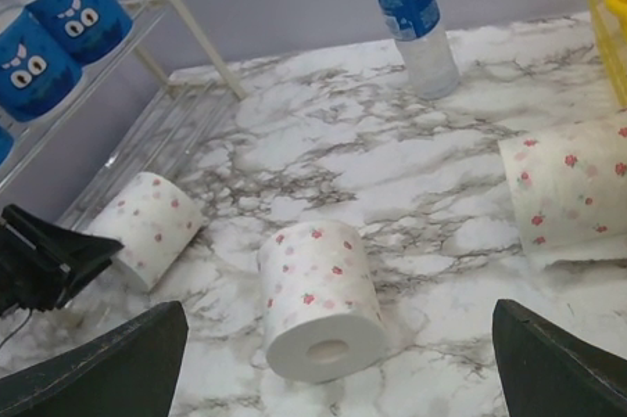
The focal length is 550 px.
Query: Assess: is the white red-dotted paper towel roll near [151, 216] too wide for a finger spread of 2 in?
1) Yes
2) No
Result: 1
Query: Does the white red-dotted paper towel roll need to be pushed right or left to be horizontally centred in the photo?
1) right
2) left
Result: 1
